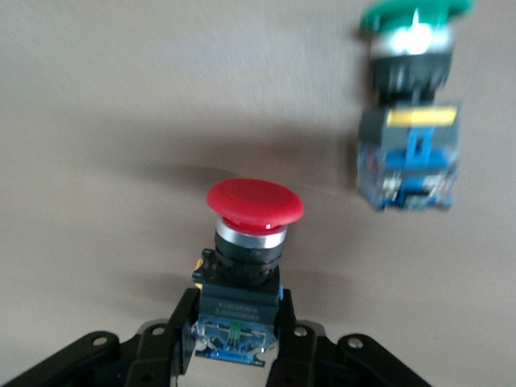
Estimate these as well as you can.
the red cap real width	4 cm
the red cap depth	12 cm
